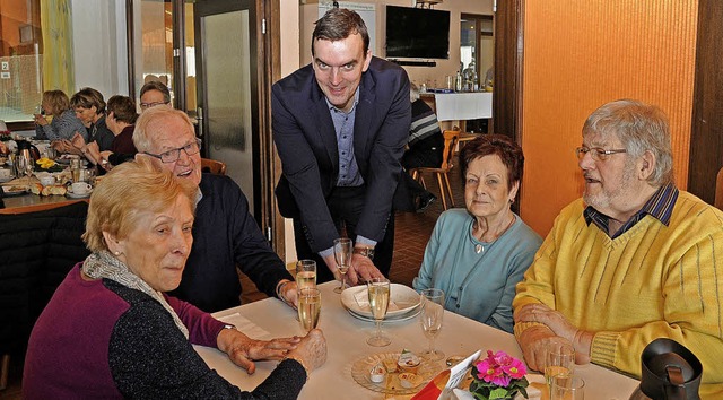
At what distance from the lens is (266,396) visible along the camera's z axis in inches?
58.2

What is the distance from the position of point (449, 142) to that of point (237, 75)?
2895mm

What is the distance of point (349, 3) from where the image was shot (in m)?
10.5

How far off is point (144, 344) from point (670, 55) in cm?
217

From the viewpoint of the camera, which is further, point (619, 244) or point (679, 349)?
point (619, 244)

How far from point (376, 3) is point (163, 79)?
4417mm

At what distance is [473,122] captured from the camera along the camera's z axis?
13219 millimetres

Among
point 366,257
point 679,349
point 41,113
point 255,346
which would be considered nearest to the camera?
point 679,349

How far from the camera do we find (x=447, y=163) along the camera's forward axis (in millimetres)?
7754

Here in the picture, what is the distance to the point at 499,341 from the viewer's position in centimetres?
186

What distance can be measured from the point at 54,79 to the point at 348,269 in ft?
23.7

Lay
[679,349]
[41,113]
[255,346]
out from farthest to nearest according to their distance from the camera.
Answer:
[41,113]
[255,346]
[679,349]

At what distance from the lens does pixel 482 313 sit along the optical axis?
2.32 meters

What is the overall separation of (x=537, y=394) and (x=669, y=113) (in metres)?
1.59

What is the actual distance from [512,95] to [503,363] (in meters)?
2.04

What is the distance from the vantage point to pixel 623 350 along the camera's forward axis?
1.71 meters

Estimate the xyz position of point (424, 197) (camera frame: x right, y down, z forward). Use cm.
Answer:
(29, -1, 321)

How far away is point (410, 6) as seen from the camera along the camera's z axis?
11898mm

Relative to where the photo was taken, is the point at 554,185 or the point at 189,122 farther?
the point at 554,185

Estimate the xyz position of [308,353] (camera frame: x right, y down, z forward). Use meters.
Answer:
(-0.12, 0.36, 1.66)

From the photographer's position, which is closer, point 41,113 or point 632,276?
point 632,276

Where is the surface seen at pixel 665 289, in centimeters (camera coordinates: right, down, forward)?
(75, 22, 174)

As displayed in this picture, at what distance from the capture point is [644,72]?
2.70 meters
